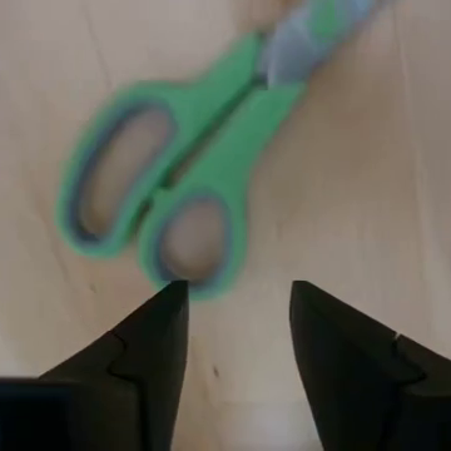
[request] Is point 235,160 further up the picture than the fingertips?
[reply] yes
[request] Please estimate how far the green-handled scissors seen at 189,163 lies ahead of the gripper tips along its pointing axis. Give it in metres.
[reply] 0.050 m
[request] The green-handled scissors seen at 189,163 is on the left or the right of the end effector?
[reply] left
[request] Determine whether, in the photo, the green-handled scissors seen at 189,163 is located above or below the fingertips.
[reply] above
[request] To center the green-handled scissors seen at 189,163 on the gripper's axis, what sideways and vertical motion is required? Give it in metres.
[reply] left: 0.011 m; up: 0.028 m
